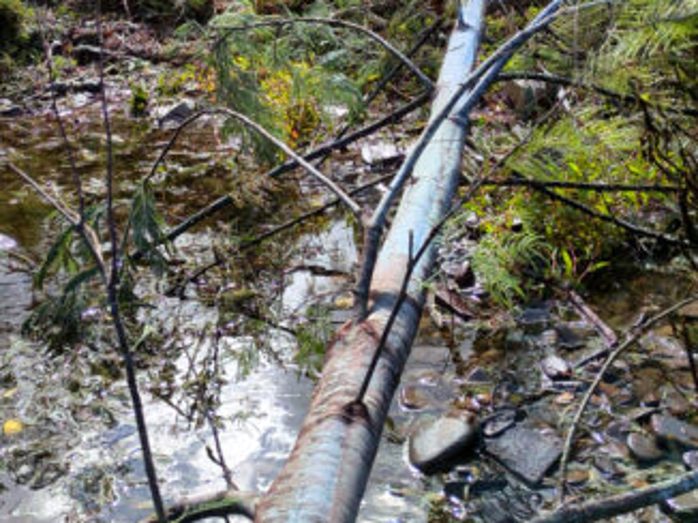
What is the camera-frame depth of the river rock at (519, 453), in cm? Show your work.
Edges: (498, 433), (550, 475)
Physical span across the line of sight ≈ 18.2 cm
Span in pixels = √((550 − 498)² + (475 − 433)²) = 67 px
Focal length ≈ 1020 px
Depth = focal length × physical span ÷ span in pixels = 1020 × 18.2 ÷ 67 = 277.1 cm
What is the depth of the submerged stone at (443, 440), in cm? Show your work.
Edges: (408, 444), (476, 444)
Physical span across the line of sight ≈ 18.5 cm
Span in pixels = 476 − 408 = 68 px
Depth = focal length × physical span ÷ span in pixels = 1020 × 18.5 ÷ 68 = 277.5 cm
